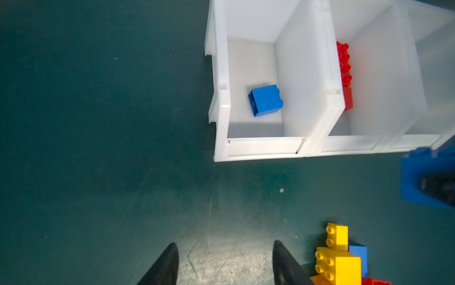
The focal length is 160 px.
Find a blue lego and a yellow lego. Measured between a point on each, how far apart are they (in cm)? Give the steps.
Blue lego: at (266, 101), depth ≈ 21.6 cm
Yellow lego: at (338, 265), depth ≈ 19.5 cm
Gap in the image plane ≈ 21.1 cm
Depth gap = 21.6 - 19.5 = 2.1 cm
Distance = √(gap in the image plane² + depth gap²) = √(21.1² + 2.1²) = 21.2 cm
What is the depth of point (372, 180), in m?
0.258
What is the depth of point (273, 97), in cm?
21.9
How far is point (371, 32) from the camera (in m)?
0.220
